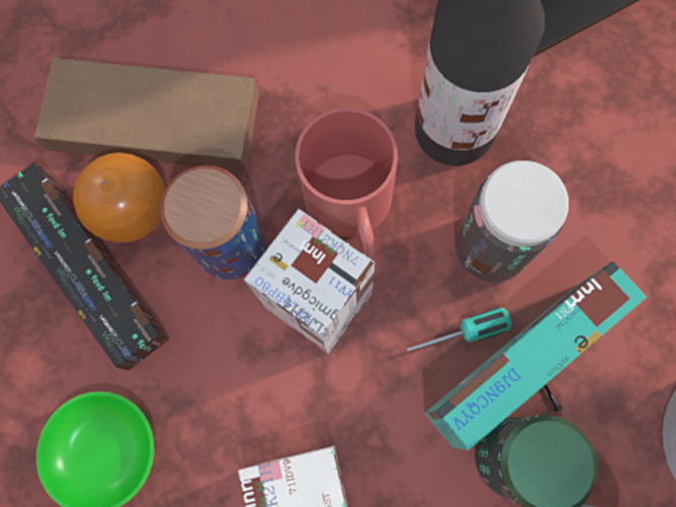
Work out how far the box at (148,114) is from the camera's viewpoint. Report lengths in m. Tell me briefly. -> Looks like 0.655 metres.
I'd like to know the distance between the box at (148,114) and the screwdriver at (478,327). Report lengths in m. Tell me briefly. -> roughly 0.352 metres
From this vantage point, how far off is the can at (538,462) (m)? Tell me briefly. -> Maybe 0.487 metres.
distance from camera to the spot at pixel (211,169) (m)? Tell me briefly. -> Depth: 0.544 metres.
